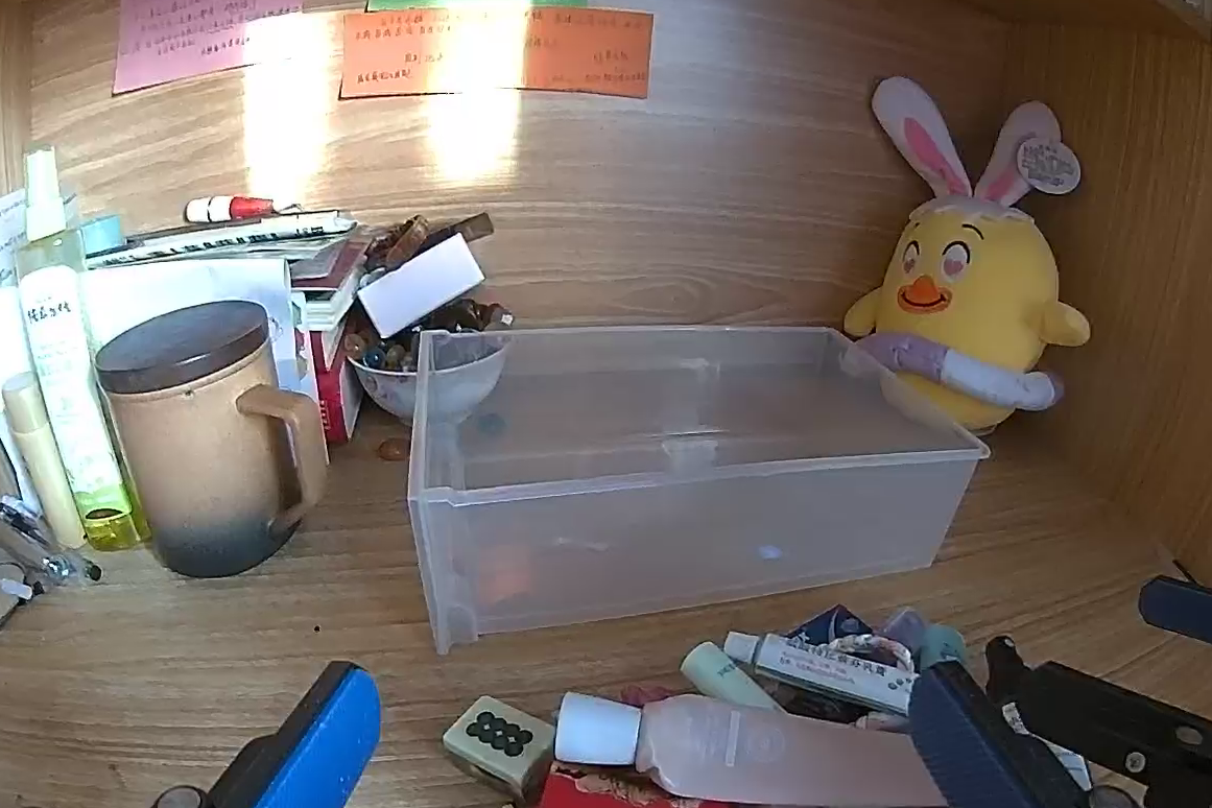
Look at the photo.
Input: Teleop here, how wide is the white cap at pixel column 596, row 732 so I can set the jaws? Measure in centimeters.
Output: 2.4 centimeters
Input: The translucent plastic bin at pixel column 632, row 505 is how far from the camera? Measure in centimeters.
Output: 23.3 centimeters
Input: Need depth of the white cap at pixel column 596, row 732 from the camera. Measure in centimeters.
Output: 17.4 centimeters
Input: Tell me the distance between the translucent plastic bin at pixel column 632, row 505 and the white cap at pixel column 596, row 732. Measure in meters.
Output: 0.087 meters
